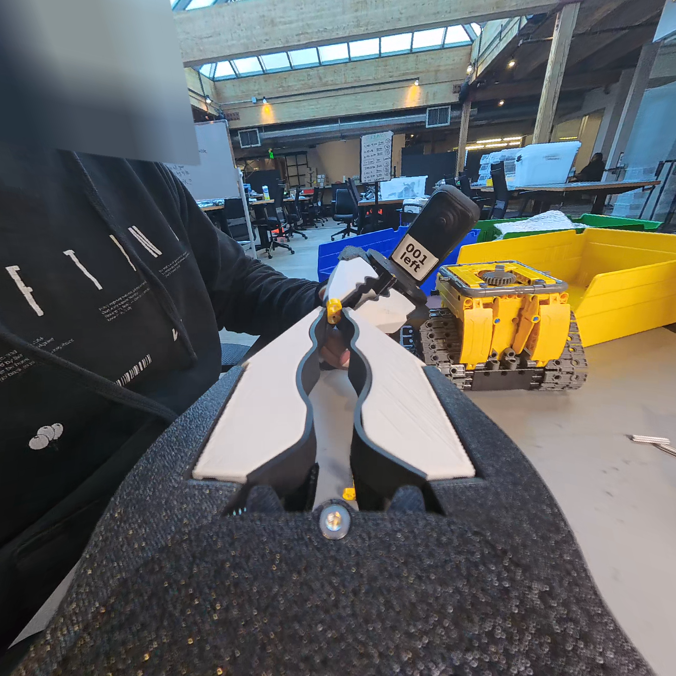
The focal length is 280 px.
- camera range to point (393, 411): 7.9 centimetres
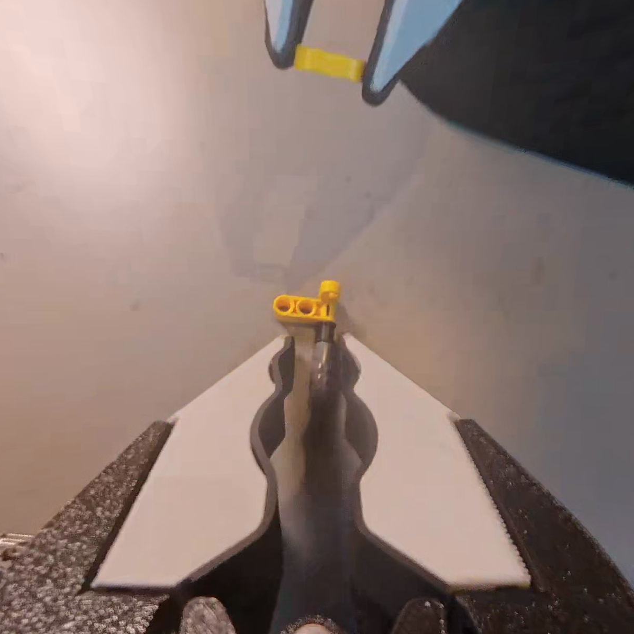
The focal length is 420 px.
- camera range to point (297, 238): 17.3 centimetres
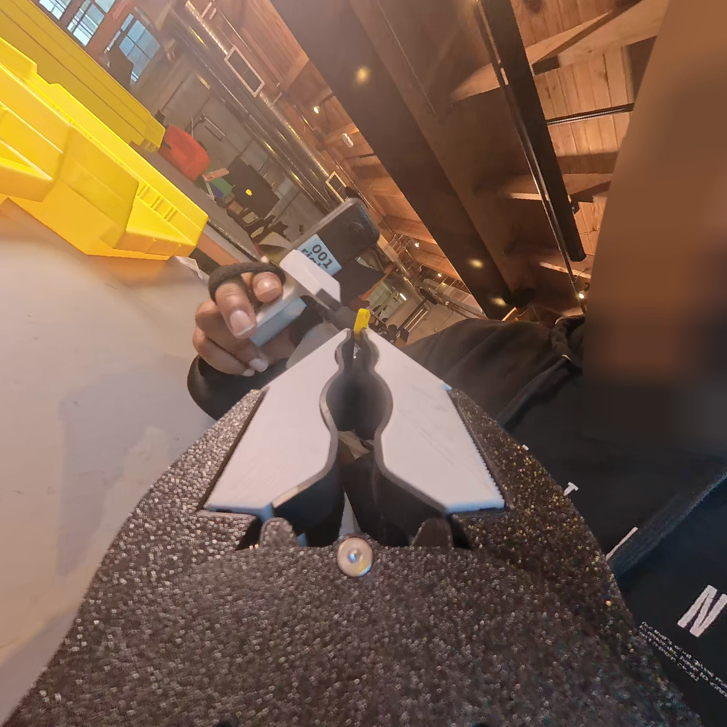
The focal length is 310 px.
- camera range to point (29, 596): 11.1 centimetres
